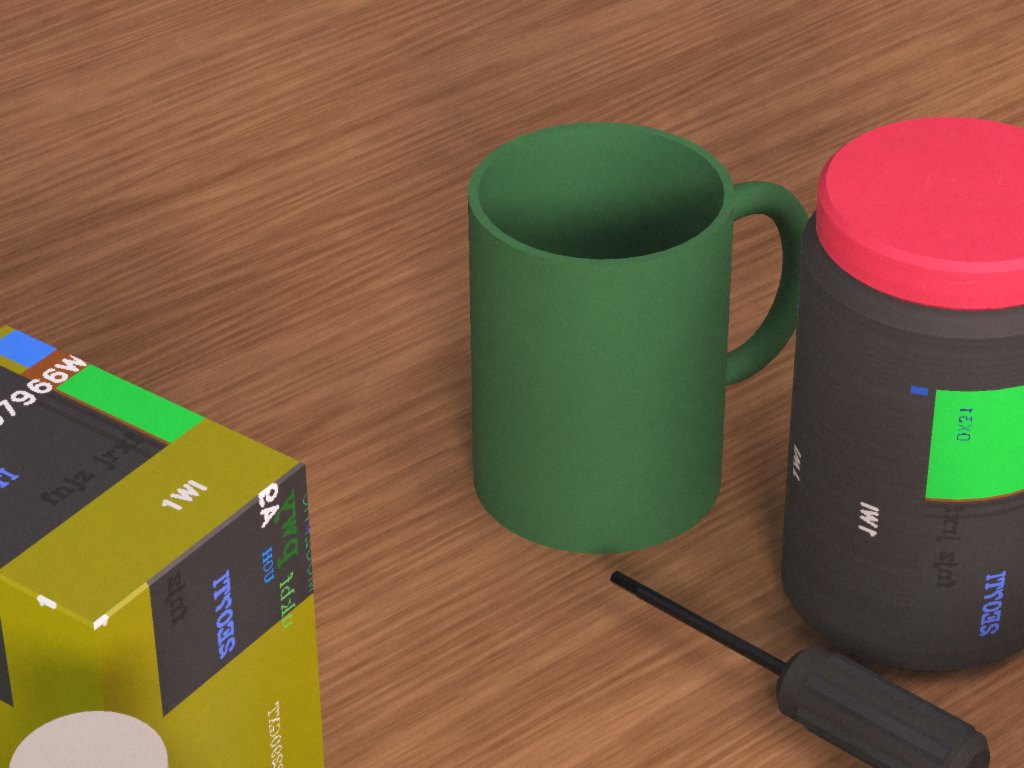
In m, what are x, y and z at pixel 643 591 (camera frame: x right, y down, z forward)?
(0.038, 0.060, 0.814)

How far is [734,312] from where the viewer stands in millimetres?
950

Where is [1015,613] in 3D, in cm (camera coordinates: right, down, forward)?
(14.1, 6.4, 79.1)

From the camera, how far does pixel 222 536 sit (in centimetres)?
60.5

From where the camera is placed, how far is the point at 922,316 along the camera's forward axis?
28.80 inches

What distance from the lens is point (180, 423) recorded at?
633 millimetres

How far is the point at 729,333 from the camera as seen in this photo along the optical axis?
940 mm

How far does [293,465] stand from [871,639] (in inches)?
9.31

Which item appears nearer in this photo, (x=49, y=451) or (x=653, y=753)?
(x=49, y=451)

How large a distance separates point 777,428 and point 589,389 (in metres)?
0.11

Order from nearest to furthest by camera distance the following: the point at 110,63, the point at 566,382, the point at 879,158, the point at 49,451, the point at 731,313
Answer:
the point at 49,451
the point at 879,158
the point at 566,382
the point at 731,313
the point at 110,63

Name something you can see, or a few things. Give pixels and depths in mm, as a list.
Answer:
- mug (610,336): 801 mm

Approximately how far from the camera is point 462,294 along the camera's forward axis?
3.148 feet

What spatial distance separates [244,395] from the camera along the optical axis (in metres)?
0.91

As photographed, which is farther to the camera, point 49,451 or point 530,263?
point 530,263

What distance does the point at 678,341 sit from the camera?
2.660ft

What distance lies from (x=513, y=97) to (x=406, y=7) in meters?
0.08

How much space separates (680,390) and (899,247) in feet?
0.37
